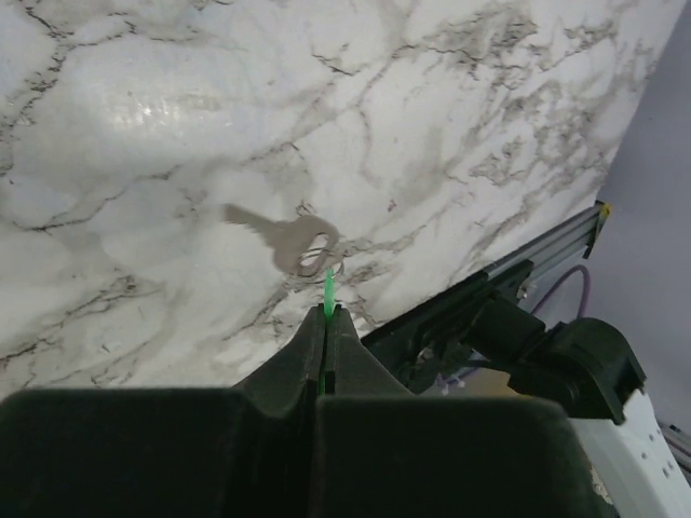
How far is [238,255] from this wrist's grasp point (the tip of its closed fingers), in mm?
75

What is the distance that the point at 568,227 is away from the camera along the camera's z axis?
1.774 feet

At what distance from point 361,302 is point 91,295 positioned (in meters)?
0.174

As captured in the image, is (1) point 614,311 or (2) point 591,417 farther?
(1) point 614,311

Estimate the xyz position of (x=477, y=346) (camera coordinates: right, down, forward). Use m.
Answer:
(0.130, 0.083, 0.424)

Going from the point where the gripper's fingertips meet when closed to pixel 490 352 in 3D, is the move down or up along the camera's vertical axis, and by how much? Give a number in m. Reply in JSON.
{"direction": "down", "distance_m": 0.068}

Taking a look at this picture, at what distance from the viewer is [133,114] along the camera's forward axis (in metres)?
0.143

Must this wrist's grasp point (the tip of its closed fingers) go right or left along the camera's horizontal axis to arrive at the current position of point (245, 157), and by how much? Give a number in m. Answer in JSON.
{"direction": "left", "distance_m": 0.037}

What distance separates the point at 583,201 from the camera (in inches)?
21.09

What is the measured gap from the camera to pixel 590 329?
372mm

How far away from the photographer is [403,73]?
0.711ft

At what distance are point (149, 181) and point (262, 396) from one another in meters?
0.116

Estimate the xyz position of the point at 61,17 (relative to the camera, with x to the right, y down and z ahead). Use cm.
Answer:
(-8.1, -7.0, 11.8)

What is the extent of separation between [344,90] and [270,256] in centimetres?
8.9

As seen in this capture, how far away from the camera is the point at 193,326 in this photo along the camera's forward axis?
0.206m

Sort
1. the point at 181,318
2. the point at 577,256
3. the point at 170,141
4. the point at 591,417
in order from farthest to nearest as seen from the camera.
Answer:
the point at 577,256, the point at 591,417, the point at 181,318, the point at 170,141

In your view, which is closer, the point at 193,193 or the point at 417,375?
the point at 193,193

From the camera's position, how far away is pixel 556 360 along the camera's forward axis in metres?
0.358

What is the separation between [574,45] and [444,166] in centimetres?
15.7

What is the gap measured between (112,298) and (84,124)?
0.070 m

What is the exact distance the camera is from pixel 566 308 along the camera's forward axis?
69.0 centimetres

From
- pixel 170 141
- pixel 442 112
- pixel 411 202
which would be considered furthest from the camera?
pixel 411 202

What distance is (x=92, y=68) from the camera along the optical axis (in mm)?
129

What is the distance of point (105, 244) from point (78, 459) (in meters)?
0.148

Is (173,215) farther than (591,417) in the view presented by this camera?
No

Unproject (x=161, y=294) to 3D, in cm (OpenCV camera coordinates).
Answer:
(-8.2, 1.3, 18.5)

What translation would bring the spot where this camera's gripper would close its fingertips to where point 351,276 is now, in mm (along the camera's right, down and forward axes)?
(8, -11, 126)
